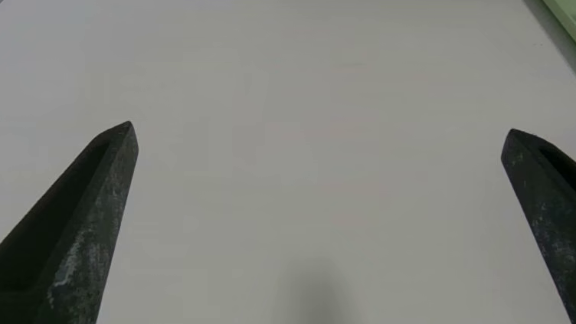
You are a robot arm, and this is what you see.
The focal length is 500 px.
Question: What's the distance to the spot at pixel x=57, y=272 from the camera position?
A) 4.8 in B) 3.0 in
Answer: B

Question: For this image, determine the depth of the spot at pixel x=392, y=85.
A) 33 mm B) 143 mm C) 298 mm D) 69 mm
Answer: C

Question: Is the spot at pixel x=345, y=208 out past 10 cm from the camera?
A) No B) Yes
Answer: B

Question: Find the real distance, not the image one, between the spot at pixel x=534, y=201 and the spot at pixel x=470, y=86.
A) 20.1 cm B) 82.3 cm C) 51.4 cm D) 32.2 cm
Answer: A

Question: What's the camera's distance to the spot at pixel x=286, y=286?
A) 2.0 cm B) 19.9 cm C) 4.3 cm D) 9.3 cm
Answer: B

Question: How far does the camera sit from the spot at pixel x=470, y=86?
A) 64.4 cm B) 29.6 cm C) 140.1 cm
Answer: B

